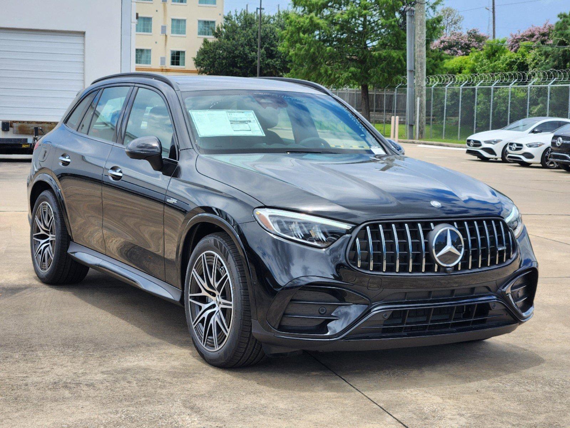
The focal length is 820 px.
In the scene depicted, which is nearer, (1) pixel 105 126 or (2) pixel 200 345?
(2) pixel 200 345

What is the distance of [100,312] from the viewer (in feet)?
18.4

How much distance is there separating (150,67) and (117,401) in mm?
75515

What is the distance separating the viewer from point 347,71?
176ft

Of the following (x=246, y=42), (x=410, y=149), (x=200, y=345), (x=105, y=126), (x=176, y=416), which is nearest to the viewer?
(x=176, y=416)

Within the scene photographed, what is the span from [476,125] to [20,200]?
2707 centimetres

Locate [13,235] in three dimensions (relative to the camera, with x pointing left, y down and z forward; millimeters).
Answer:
(2895, 230, 8719)

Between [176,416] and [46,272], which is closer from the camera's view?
[176,416]

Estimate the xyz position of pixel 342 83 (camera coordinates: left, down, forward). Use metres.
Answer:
(-3.75, -8.55, 53.44)

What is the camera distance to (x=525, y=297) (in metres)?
4.59

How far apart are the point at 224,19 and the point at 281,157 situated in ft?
249

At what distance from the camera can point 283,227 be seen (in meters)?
3.99

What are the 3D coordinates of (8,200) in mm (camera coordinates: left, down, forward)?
(3955, -191, 11664)

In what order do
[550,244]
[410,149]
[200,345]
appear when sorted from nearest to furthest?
[200,345] → [550,244] → [410,149]

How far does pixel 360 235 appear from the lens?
3.96 m

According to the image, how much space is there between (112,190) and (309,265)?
202cm

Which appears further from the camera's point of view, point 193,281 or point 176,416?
point 193,281

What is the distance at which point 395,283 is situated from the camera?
12.9 feet

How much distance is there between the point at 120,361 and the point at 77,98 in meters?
2.97

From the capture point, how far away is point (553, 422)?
3.70 meters

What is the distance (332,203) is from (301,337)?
0.67 m

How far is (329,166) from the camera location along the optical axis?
15.3ft

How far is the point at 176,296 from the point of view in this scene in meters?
4.76
